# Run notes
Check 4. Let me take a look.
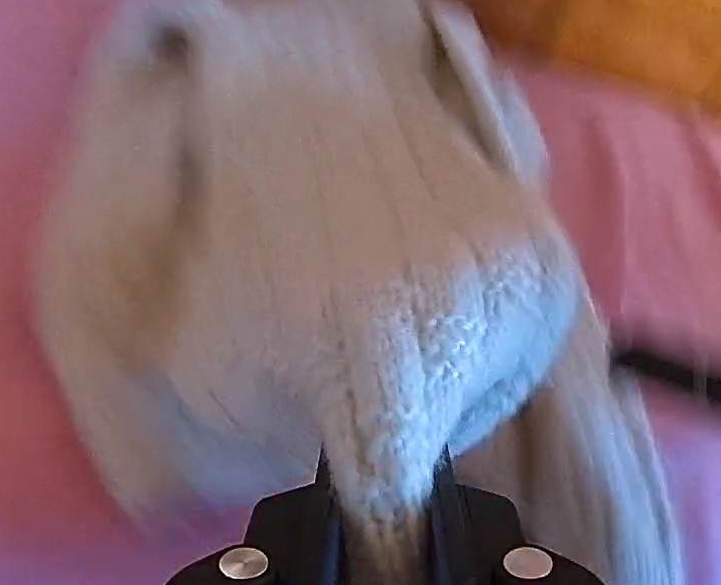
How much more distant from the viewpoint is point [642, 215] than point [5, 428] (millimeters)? ~275 mm
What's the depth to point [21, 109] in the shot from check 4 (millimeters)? ~264 mm
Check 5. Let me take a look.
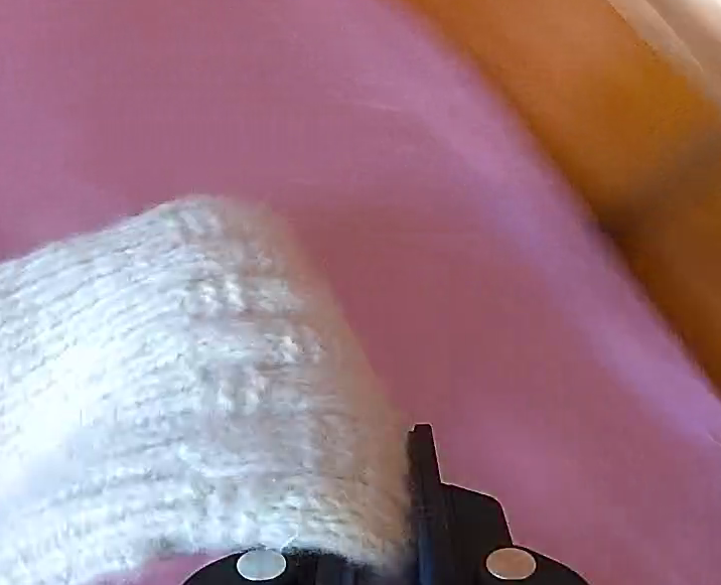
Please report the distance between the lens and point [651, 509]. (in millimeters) ~264 mm
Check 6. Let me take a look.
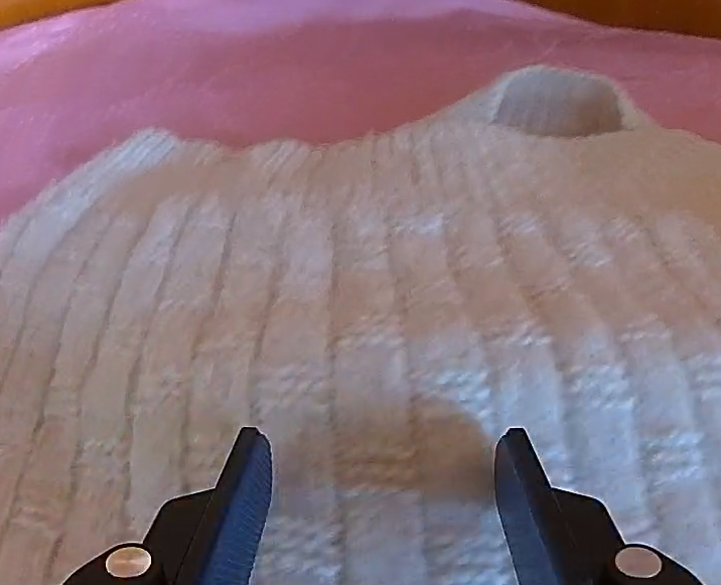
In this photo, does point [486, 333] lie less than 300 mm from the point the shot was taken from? yes
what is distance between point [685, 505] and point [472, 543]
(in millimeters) ~52 mm
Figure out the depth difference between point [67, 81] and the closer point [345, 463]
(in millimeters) ~224 mm
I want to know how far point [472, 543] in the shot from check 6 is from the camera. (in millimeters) ~121 mm
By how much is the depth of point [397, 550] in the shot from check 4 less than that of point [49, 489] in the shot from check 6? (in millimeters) 38 mm
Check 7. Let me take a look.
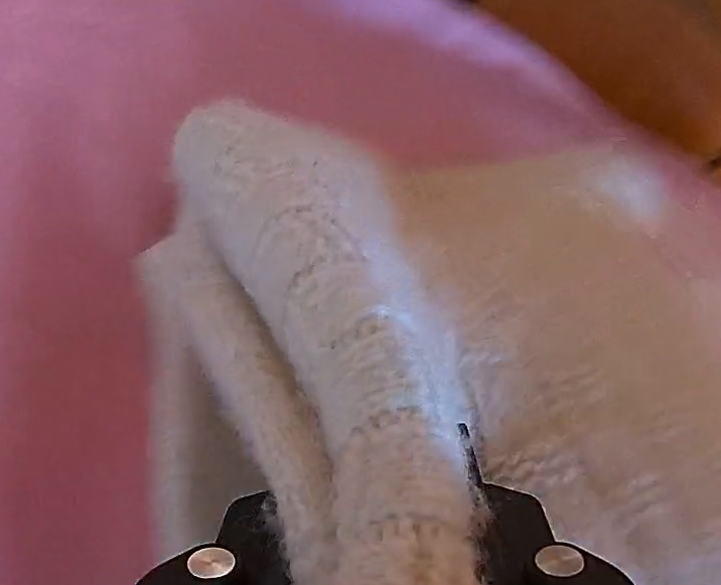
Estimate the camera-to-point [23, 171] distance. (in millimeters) ~228 mm
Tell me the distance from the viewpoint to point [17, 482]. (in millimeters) ~171 mm
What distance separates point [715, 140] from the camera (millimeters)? ~614 mm
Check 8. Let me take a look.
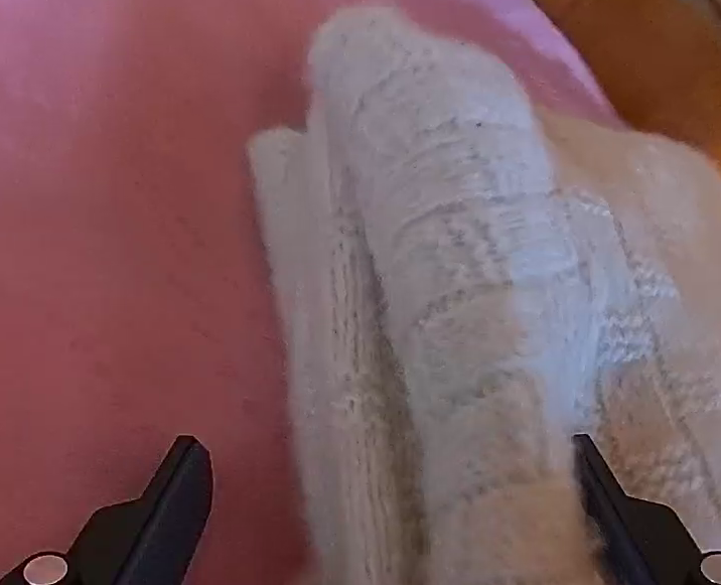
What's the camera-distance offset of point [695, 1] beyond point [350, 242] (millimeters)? ~321 mm
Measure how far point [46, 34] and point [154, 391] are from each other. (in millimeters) ~118 mm
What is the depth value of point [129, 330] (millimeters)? ~149 mm
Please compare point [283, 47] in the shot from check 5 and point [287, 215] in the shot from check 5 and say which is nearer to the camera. point [287, 215] in the shot from check 5
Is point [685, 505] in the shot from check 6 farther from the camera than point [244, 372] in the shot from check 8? no
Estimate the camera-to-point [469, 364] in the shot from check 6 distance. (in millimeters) ~150 mm
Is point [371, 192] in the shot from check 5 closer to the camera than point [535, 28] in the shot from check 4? yes
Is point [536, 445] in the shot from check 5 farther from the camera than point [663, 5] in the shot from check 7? no
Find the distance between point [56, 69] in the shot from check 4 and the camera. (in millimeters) ~295 mm
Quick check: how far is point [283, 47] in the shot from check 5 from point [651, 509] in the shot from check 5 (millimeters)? ~284 mm
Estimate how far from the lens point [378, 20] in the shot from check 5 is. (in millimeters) ~350 mm
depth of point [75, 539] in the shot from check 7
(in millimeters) ~172 mm
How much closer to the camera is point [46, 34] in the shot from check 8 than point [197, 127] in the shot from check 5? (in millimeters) 57 mm
